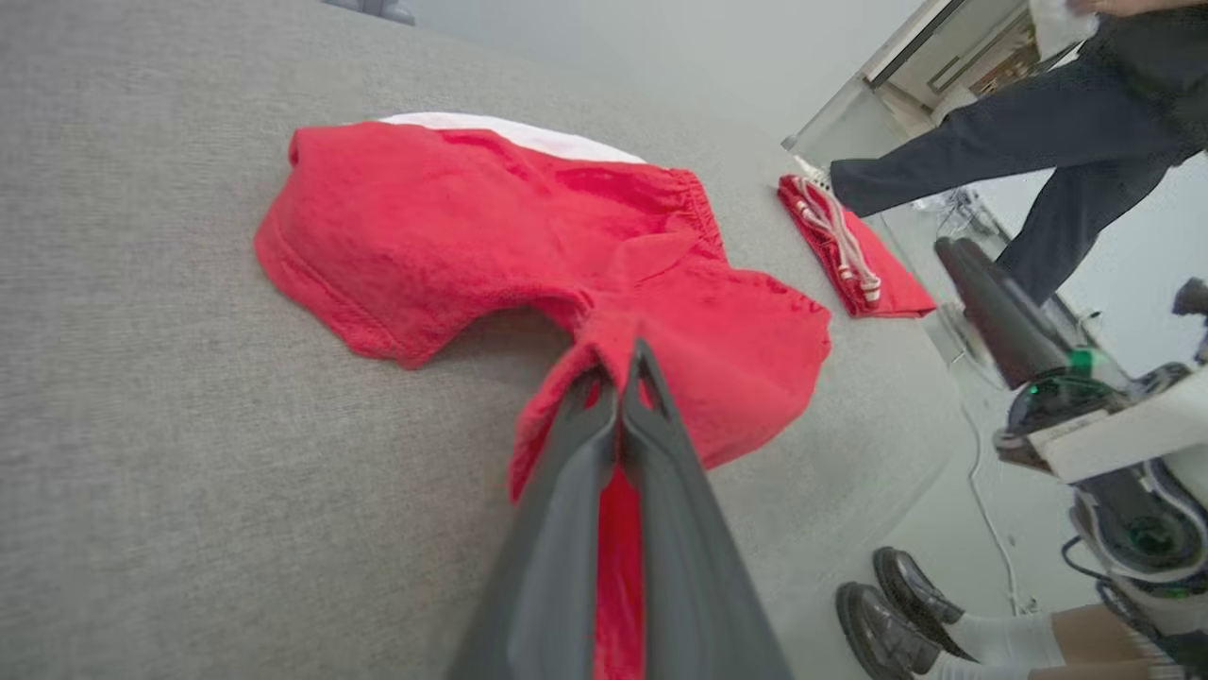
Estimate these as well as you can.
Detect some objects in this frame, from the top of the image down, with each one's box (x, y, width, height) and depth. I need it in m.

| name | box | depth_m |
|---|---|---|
| white cloth | [380, 111, 266, 52] | 0.304 |
| folded red shorts | [255, 114, 575, 565] | 0.173 |
| folded red shorts | [779, 175, 156, 142] | 0.437 |

